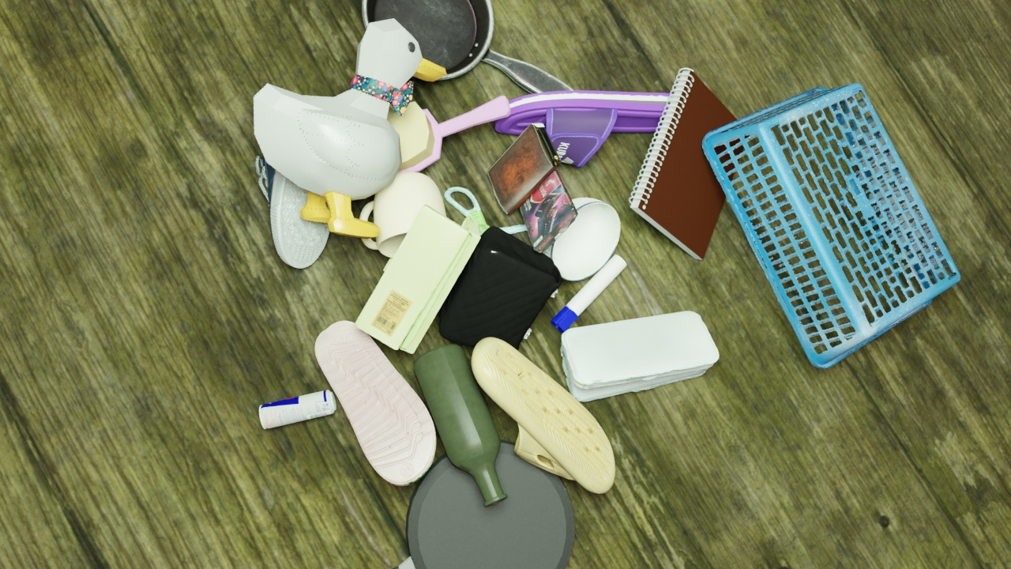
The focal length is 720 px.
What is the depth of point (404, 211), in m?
0.929
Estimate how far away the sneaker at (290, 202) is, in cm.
97.4
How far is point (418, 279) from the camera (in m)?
0.896
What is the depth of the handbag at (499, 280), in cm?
96.1
